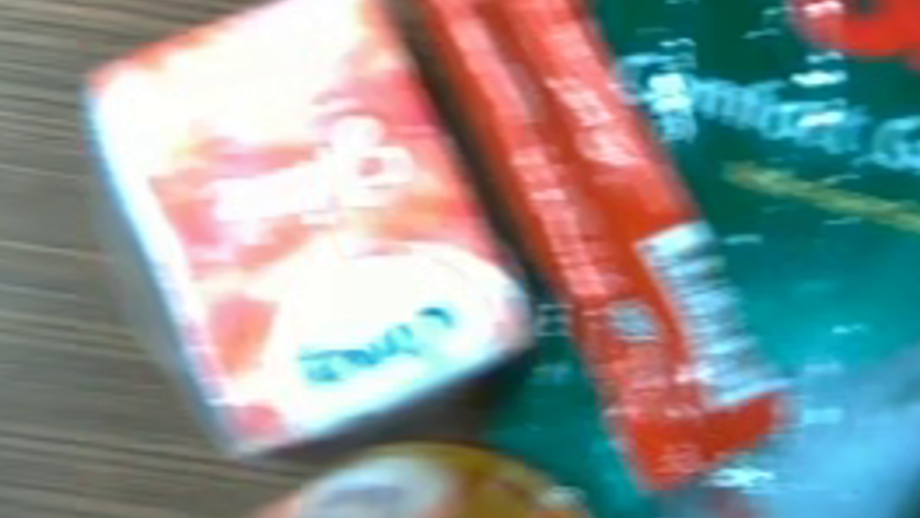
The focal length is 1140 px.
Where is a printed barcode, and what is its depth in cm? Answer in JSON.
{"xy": [676, 253], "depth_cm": 20.0}
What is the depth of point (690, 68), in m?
0.215
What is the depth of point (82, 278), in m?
0.224
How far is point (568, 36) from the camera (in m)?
0.212
